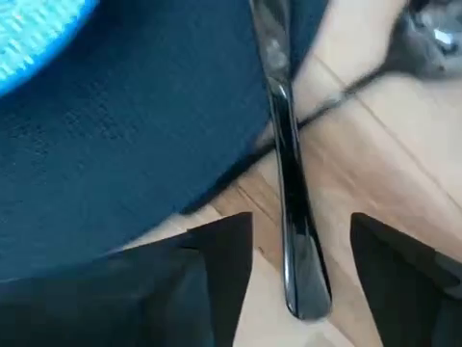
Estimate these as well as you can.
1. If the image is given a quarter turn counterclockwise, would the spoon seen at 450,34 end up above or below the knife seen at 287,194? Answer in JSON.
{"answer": "above"}
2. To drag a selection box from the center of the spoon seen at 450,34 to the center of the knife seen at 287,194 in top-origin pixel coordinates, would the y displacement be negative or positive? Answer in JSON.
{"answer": "positive"}
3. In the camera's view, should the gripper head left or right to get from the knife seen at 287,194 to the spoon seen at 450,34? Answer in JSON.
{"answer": "right"}
